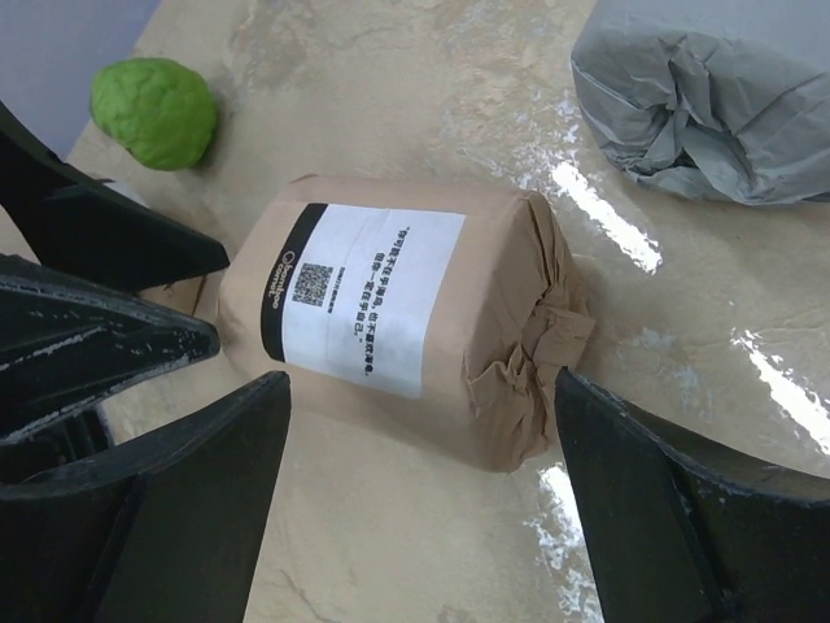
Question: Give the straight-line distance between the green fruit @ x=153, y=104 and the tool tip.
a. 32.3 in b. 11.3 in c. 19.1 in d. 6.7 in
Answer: b

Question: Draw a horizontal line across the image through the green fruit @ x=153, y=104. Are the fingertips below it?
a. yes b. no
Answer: a

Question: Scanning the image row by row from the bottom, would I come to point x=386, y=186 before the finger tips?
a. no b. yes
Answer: a

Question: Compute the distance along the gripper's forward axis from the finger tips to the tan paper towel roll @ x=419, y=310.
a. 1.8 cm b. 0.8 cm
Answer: a

